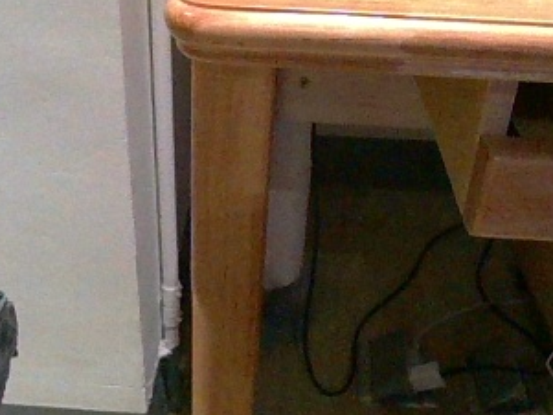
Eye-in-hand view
Of point column 4, row 67 and point column 214, row 347, the one nearer the lens is point column 214, row 347.
Taking depth into account, point column 30, row 246 and point column 226, row 364 are 40.4cm apart.
Checking point column 226, row 364 against point column 131, row 358, the farther from the camera turns out to be point column 131, row 358.
The photo places point column 160, row 219 at a depth of 83.2cm.
Point column 30, row 246 is at a depth of 77.1cm.
Point column 348, row 375 sits 112.2cm from the camera.
